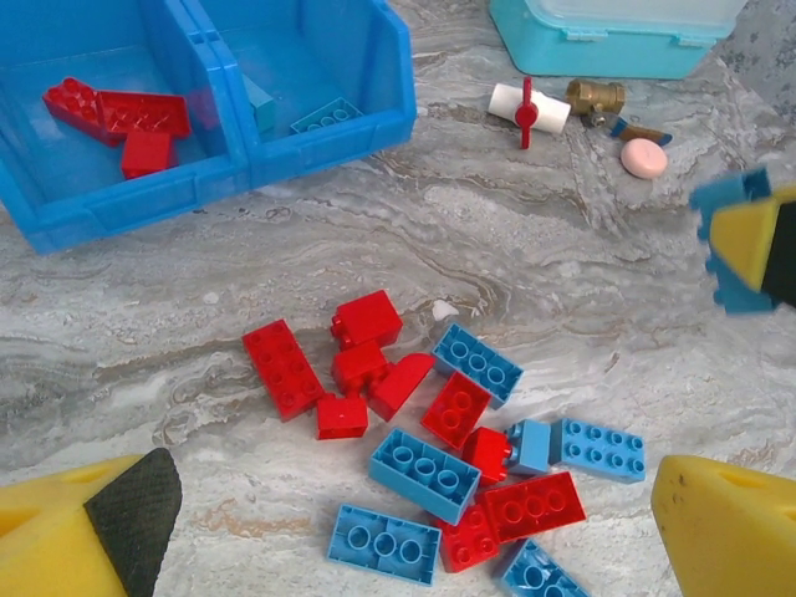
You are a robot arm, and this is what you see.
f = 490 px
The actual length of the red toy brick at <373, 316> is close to 0.048 m.
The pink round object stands 0.021 m high.
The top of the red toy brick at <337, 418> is 0.032 m above the counter.
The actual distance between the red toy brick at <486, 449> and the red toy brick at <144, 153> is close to 0.334 m.
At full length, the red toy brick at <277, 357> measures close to 0.066 m.
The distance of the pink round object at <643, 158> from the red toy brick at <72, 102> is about 0.539 m.
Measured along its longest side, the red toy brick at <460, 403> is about 0.046 m.
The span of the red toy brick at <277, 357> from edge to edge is 0.032 m.
